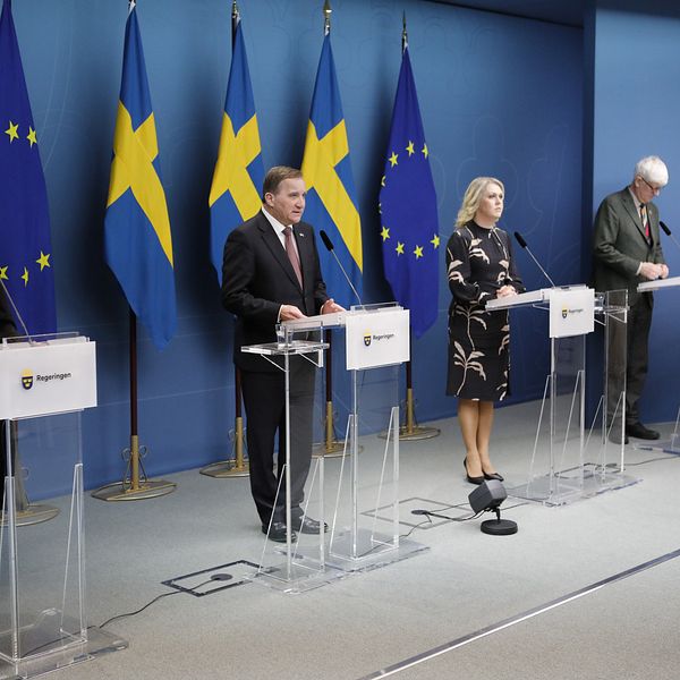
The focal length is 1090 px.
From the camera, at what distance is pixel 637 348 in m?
7.48

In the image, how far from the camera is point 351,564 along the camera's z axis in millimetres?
4594

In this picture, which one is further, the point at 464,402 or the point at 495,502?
the point at 464,402

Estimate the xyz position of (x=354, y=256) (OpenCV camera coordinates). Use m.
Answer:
(0.09, -0.53, 6.95)

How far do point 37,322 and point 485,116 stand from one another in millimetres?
4203

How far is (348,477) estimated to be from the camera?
15.0 feet

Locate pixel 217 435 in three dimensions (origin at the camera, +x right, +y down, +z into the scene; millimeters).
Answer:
(-752, 586, 6695)

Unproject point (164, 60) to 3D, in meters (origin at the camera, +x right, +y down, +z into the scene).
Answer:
(-1.00, -1.59, 6.24)

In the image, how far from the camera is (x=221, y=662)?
11.8 ft

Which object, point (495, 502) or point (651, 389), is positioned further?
point (651, 389)

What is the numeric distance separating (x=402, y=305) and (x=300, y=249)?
2513 millimetres

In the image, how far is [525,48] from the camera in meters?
8.63

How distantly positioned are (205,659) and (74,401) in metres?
0.96

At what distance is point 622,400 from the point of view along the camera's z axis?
619cm

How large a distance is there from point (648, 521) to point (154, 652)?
2697 mm

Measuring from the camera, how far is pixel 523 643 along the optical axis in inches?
146

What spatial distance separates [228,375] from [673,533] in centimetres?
284

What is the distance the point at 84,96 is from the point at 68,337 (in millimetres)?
2721

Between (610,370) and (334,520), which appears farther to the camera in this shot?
(610,370)

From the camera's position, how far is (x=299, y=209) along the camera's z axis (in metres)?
4.77

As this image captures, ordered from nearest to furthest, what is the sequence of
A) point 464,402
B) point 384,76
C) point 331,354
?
point 331,354, point 464,402, point 384,76

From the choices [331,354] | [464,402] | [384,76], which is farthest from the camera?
[384,76]

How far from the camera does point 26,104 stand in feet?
17.9
